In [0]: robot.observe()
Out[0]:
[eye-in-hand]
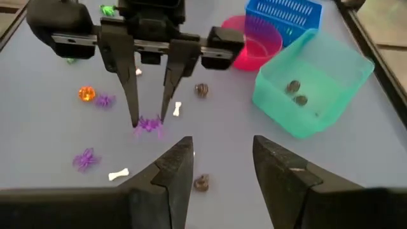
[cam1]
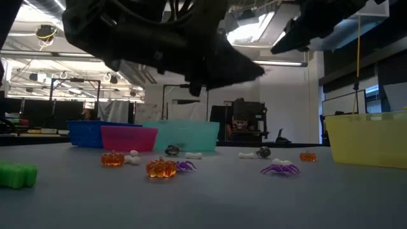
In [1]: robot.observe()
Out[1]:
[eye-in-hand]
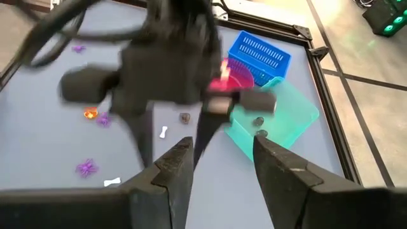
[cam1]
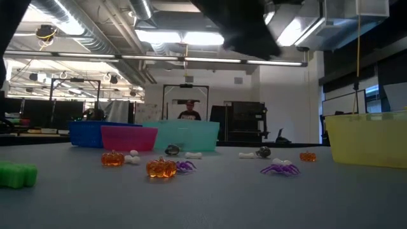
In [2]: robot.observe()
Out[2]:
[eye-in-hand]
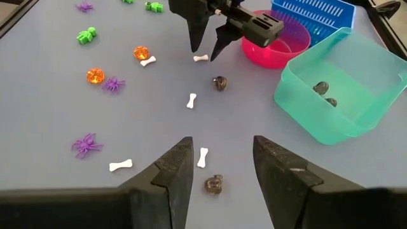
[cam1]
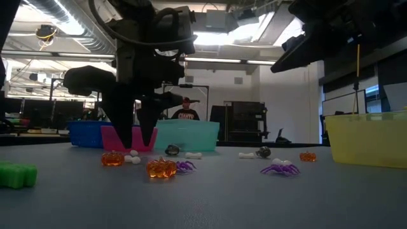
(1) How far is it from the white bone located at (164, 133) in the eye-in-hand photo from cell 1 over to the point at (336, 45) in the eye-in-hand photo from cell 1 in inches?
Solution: 100.2in
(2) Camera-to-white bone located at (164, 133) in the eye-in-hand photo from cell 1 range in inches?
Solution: 16.1in
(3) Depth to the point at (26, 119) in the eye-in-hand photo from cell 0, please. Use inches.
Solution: 11.6in
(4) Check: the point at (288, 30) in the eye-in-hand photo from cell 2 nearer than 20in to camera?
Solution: yes
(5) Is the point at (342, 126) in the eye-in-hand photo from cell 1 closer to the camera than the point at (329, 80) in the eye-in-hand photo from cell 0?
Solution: no
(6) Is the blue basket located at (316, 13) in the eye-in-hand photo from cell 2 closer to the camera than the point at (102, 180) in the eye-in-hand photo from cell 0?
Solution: no
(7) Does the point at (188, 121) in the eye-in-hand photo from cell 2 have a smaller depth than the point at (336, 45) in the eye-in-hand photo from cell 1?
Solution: yes
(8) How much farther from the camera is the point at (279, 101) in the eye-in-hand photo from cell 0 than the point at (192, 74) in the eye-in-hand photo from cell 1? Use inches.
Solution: 6.8in
